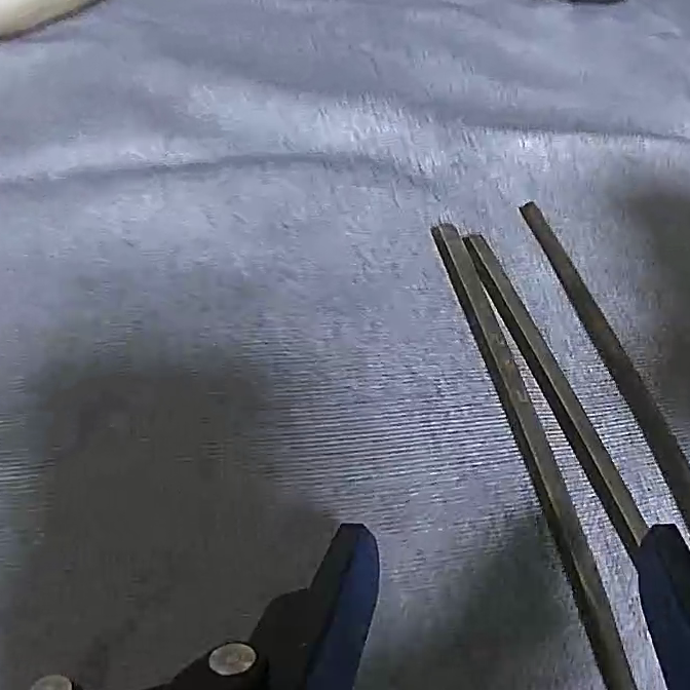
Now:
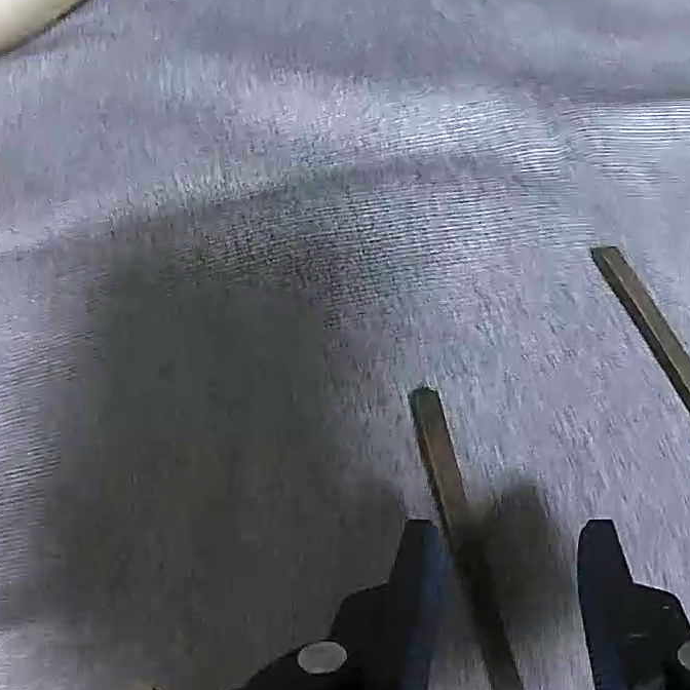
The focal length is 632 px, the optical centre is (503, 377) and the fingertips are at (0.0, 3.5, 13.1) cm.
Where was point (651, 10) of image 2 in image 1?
[555, 69]
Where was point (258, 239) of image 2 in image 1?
[183, 195]
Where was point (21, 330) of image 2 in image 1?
out of view
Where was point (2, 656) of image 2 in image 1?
out of view
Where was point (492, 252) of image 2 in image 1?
[377, 227]
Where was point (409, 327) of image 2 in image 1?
[295, 272]
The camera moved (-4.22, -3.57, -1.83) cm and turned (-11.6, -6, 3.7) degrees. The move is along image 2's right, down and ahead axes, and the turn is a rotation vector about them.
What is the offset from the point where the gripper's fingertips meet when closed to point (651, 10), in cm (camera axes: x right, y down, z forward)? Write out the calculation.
In image 1: (555, 69)
Lens distortion: too large to triangulate
Depth ≈ 24.1 cm
Right of the camera ≈ 6.6 cm
Down from the camera ≈ -16.3 cm
Offset = (right, down, depth) - fingertips = (6.6, -16.3, 24.1) - (0.0, 3.5, 13.1) = (6.6, -19.8, 11.0) cm
If I closed now, would that point be between the fingertips? no
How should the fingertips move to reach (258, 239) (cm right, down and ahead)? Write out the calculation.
In image 1: (183, 195)
Lens distortion: too large to triangulate
Depth ≈ 17.2 cm
Right of the camera ≈ -7.2 cm
Down from the camera ≈ -4.0 cm
Offset = (right, down, depth) - fingertips = (-7.2, -4.0, 17.2) - (0.0, 3.5, 13.1) = (-7.2, -7.5, 4.1) cm
If I closed now, would that point be between the fingertips? no
